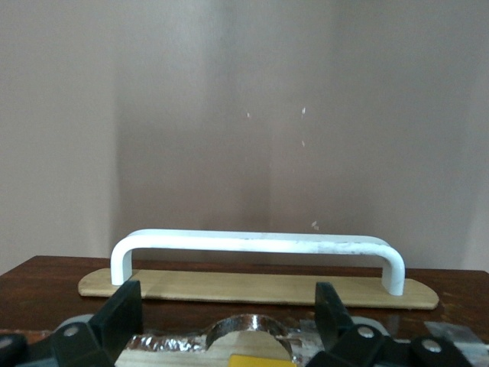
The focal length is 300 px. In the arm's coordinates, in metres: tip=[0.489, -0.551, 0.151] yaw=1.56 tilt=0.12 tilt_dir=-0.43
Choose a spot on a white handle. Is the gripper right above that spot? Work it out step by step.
White handle: at (256, 243)
Where the gripper would land: (244, 214)
Error right in the image ≈ 0.016 m
Error up in the image ≈ 0.016 m (as if seen from straight overhead; perspective puts the point's pixel below the landing spot)
Image right, in the arm's axes = (cos(yaw), sin(yaw)) = (cos(1.56), sin(1.56)) = (0.011, 1.000)
Image up, in the arm's axes = (-sin(yaw), cos(yaw)) = (-1.000, 0.011)
Move = error right × image right + error up × image up = 0.016 × (0.011, 1.000) + 0.016 × (-1.000, 0.011) = (-0.016, 0.016) m
New position = tip + move = (0.489, -0.551) + (-0.016, 0.016) = (0.473, -0.535) m
Length of the move = √((-0.016)² + 0.016²) = 0.023 m
Lined up (within 0.02 m)? 0.023 ≥ 0.02, so no
